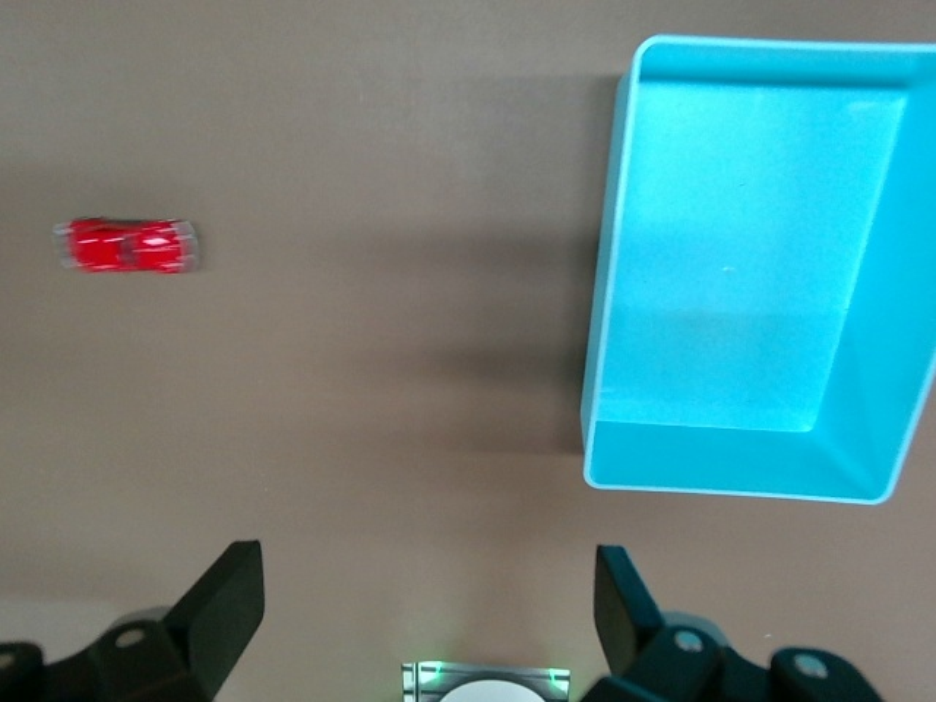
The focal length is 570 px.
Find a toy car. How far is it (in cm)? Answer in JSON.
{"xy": [95, 244], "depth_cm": 47.9}
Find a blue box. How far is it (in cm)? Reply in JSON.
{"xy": [762, 342], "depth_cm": 50.5}
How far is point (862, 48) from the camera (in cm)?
34.0
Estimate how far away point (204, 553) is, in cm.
61.7
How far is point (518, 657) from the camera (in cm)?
64.5
